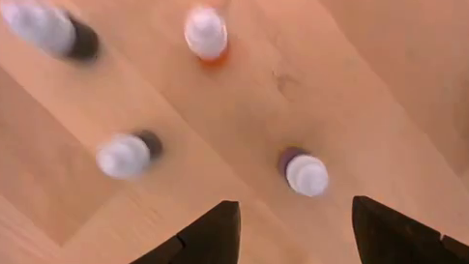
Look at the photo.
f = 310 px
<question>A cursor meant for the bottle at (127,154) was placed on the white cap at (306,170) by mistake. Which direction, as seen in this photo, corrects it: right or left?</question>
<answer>left</answer>
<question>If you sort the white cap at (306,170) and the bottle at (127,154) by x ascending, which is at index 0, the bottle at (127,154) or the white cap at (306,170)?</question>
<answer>the bottle</answer>
